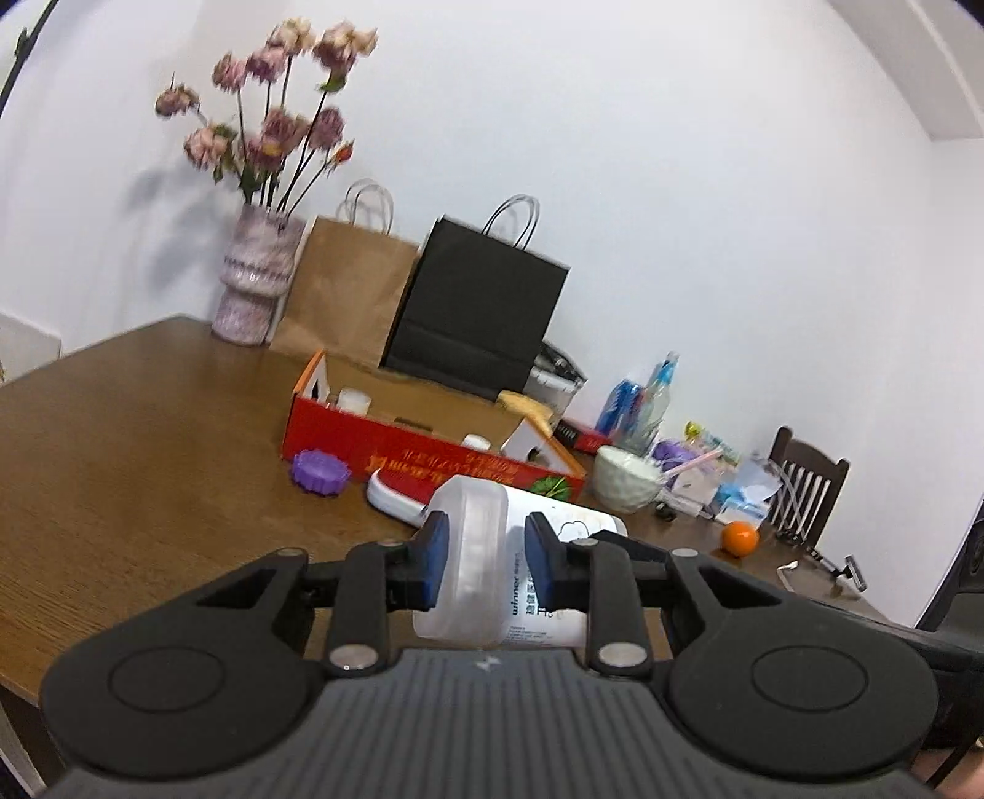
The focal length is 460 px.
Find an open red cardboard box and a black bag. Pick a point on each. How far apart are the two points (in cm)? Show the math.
Open red cardboard box: pixel (431, 455), depth ≈ 46.1 cm
Black bag: pixel (480, 307), depth ≈ 80.0 cm
Gap across the image ≈ 23.2 cm
Depth gap = 80.0 - 46.1 = 33.9 cm
Total distance = √(gap across the image² + depth gap²) = √(23.2² + 33.9²) = 41.1 cm
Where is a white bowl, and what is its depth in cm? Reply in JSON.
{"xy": [625, 486], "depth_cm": 64.9}
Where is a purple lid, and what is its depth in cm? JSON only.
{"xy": [320, 471], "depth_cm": 39.9}
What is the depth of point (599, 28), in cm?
75.3
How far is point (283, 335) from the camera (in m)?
0.780
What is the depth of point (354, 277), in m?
0.783
